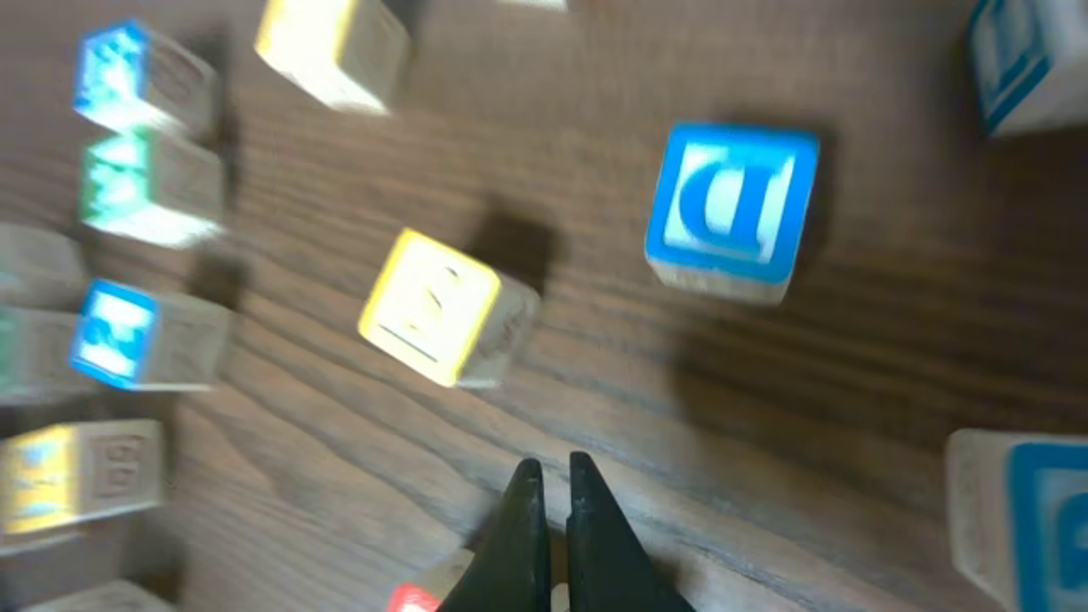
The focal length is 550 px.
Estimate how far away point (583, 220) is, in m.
0.16
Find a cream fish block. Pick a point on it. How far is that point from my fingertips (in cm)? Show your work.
Where the fingertips would meet: at (537, 505), depth ≈ 9.5 cm
Cream fish block: at (334, 43), depth ≈ 16.0 cm
Ahead = object depth − fingertip depth = 16.0 − 9.5 = 6.5 cm
Right of the fingertips ≈ -6.0 cm
Down from the fingertips ≈ -11.1 cm
Total distance = √(ahead² + right² + down²) = √(6.5² + (-6.0)² + (-11.1)²) = 14.2 cm
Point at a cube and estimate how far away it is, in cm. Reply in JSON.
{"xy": [447, 313], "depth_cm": 13.3}
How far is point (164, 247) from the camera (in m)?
0.22
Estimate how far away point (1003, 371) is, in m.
0.12
